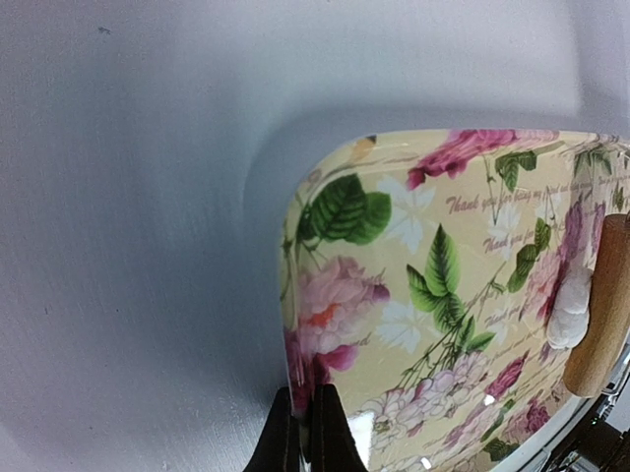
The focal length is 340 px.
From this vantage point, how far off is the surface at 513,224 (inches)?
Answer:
4
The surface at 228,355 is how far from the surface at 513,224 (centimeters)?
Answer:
11
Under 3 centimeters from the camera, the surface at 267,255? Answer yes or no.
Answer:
no
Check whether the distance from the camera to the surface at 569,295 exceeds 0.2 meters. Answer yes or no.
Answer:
no
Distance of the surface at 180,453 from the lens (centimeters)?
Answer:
9
